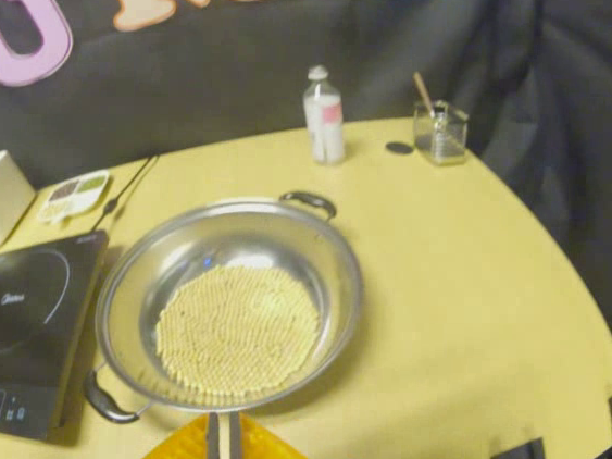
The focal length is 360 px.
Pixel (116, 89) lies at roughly 58.6 centimetres from the camera.
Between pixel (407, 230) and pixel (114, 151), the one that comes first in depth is pixel (407, 230).
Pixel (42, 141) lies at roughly 60.4 centimetres from the camera.
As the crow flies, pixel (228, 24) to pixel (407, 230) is 52.6 centimetres.
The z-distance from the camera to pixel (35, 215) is 60.9 centimetres.
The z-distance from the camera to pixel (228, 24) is 55.5 centimetres.
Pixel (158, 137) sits 69.0 centimetres from the camera.
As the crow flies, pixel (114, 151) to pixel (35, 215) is 25.0 centimetres.
